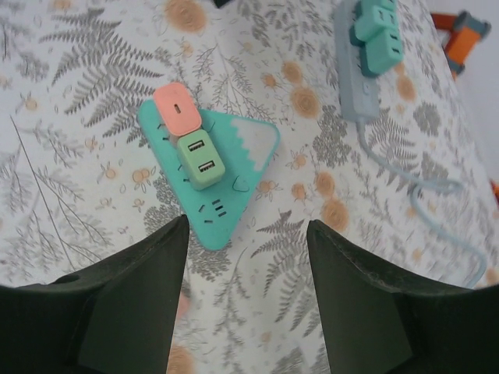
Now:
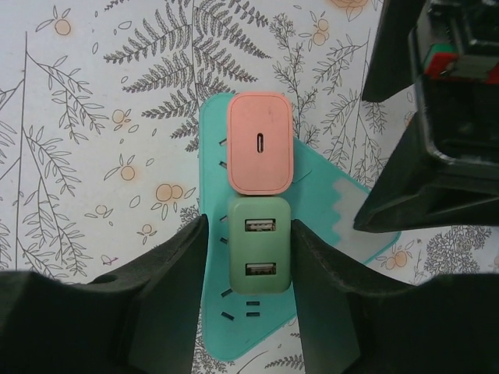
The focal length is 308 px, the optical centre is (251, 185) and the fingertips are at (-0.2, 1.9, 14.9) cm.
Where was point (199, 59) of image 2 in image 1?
[122, 92]
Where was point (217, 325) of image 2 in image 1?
[204, 230]
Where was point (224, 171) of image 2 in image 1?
[167, 142]
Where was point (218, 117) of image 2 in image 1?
[150, 114]
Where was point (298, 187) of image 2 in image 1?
[212, 132]
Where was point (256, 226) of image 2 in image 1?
[194, 147]
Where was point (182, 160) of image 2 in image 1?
[140, 153]
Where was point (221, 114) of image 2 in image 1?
[150, 112]
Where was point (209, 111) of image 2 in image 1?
[143, 113]
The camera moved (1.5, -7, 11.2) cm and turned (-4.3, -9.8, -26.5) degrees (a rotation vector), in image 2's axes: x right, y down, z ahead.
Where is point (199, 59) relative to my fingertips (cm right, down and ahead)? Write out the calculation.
Match in image 1: (122, 92)
Lens distortion: small
Corrected for the turn = (122, 92) rotated by (4.3, 9.8, 26.5) degrees = (234, 35)
Disparity in x = 234 - 199 = 35 px
Pixels from centre = 234 - 251 = -17 px
Depth = (focal length × move right - pixels from centre × move ahead) / disparity = (308 × 1.5 - (-17) × 11.2) / 35 = (462 - (-190.4)) / 35 = 652.4 / 35 = 18.6 cm
Right of the camera = (x - centre x) × depth / focal length = (199 - 251) × 18.6 / 308 = -3.1 cm
Down from the camera = (y - centre y) × depth / focal length = (59 - 185) × 18.6 / 308 = -7.6 cm
From the fingertips = (right, down, depth) - fingertips = (-3.1, -7.6, 18.6) - (-0.2, 1.9, 14.9) = (-2.9, -9.5, 3.7) cm
Between the fingers? no
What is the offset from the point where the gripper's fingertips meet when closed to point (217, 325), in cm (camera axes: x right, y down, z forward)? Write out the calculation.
Match in image 1: (204, 230)
Lens distortion: small
Corrected for the turn = (204, 230) rotated by (4.3, 9.8, 26.5) degrees = (246, 194)
Disparity in y = 194 - 325 = -131 px
Pixels from centre = 194 - 185 = 9 px
Depth = (focal length × move down - pixels from centre × move ahead) / disparity = (308 × (-7) - 9 × 11.2) / (-131) = (-2156 - 100.8) / (-131) = -2256.8 / (-131) = 17.2 cm
Right of the camera = (x - centre x) × depth / focal length = (217 - 251) × 17.2 / 308 = -1.9 cm
Down from the camera = (y - centre y) × depth / focal length = (325 - 185) × 17.2 / 308 = 7.8 cm
From the fingertips = (right, down, depth) - fingertips = (-1.9, 7.8, 17.2) - (-0.2, 1.9, 14.9) = (-1.7, 5.9, 2.3) cm
Between the fingers? no
